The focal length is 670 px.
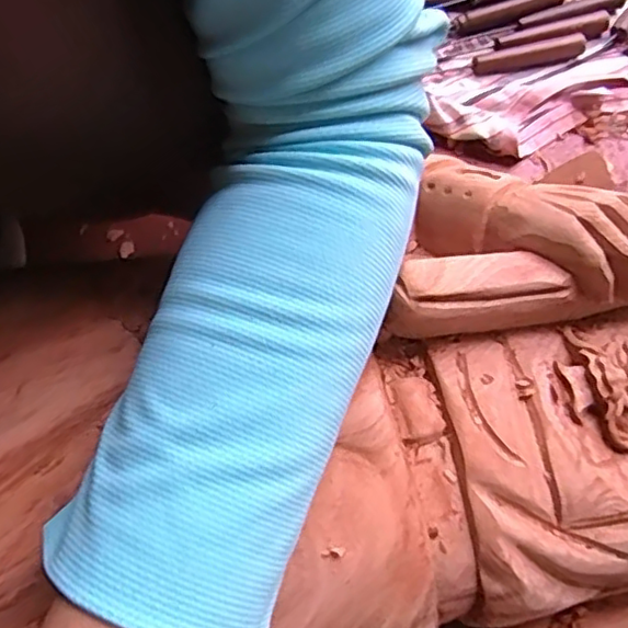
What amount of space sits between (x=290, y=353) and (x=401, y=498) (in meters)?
0.080

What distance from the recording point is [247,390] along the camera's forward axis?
170 mm

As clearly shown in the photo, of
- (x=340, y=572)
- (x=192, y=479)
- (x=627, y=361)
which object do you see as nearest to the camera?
(x=192, y=479)

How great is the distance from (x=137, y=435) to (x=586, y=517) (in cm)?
15.5

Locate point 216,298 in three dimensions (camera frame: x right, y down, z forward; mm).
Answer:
(-26, -5, 177)

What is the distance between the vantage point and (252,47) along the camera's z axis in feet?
0.549

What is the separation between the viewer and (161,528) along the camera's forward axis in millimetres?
161

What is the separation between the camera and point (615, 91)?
593 mm

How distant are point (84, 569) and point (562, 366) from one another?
16.8 cm

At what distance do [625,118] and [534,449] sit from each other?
0.472 metres

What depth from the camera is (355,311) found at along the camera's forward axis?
0.598 feet

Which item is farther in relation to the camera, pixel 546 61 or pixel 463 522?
pixel 546 61

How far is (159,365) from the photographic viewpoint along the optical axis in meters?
0.177

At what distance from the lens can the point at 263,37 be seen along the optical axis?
164 millimetres

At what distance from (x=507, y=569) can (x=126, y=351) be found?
0.144 m

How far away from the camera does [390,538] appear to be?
0.225m

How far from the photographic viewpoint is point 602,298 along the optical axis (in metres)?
0.240

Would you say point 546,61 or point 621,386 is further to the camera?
point 546,61

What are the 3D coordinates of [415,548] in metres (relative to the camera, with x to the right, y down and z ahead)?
(0.032, 0.072, 0.227)

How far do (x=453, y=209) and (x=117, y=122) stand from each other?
5.58 inches

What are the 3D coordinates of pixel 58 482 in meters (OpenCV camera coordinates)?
(-0.080, 0.051, 0.219)

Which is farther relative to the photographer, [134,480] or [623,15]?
[623,15]

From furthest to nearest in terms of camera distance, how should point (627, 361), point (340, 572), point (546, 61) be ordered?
1. point (546, 61)
2. point (627, 361)
3. point (340, 572)
